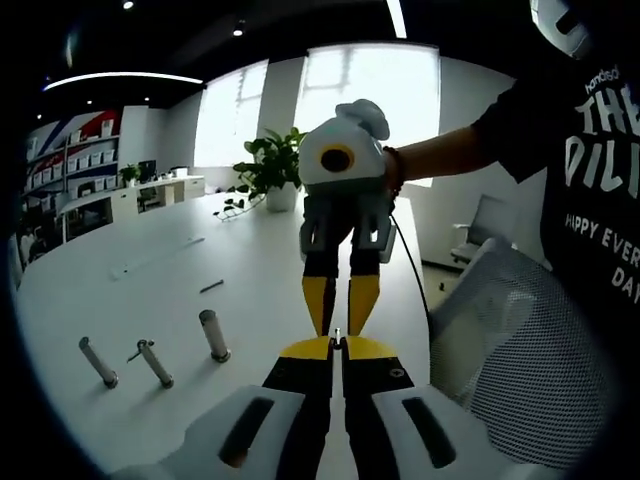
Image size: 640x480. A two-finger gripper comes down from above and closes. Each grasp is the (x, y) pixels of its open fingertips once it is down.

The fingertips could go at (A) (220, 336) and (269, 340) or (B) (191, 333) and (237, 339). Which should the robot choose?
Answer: B

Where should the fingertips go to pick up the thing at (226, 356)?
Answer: [[197, 339], [231, 331]]

